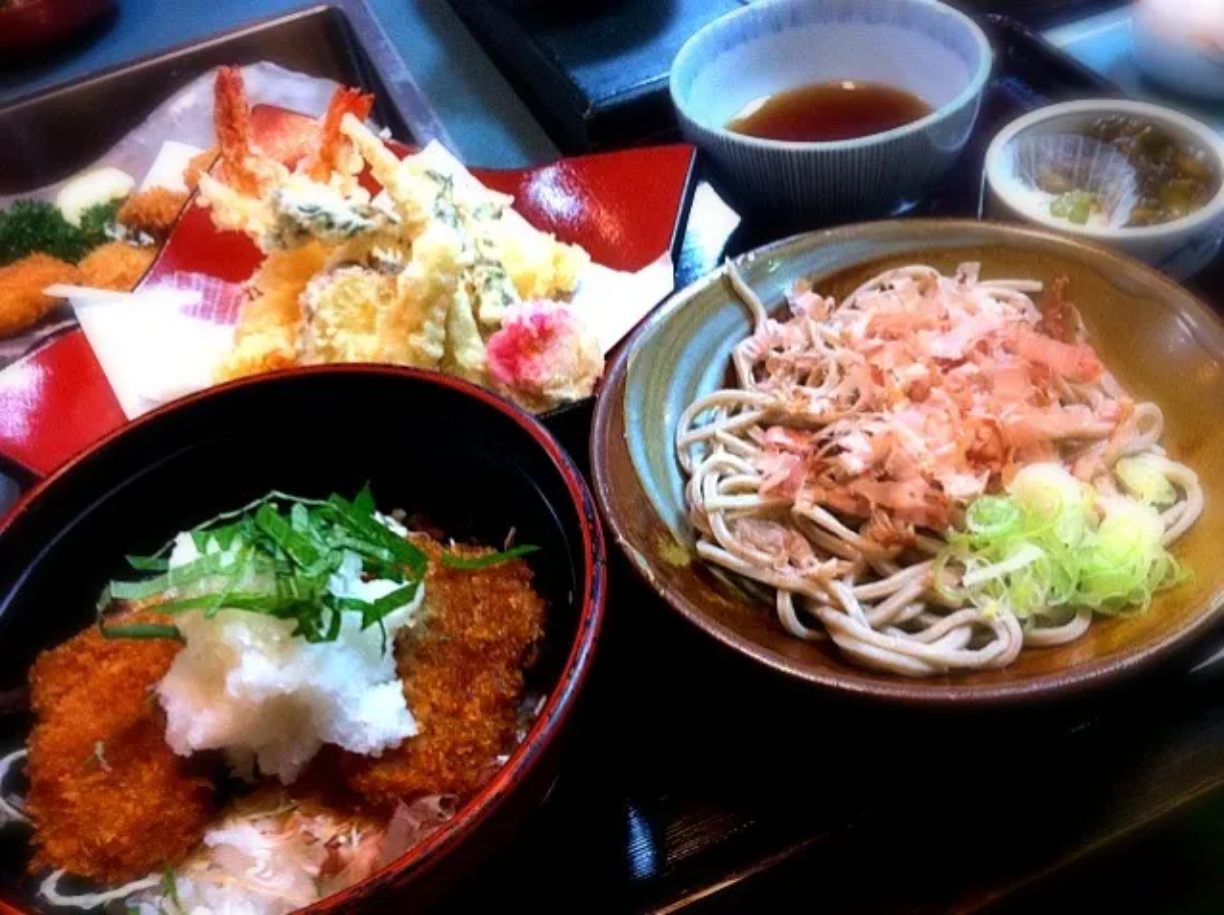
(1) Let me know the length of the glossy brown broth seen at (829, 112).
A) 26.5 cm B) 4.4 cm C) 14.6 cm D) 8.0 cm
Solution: D
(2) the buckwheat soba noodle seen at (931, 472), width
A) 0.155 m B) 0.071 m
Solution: A
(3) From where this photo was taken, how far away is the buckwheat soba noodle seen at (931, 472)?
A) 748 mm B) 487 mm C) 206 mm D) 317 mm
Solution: B
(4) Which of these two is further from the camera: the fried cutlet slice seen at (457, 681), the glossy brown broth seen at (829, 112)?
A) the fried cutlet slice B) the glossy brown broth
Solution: B
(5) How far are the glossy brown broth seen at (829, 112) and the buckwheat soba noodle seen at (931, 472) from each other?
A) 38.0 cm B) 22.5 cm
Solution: B
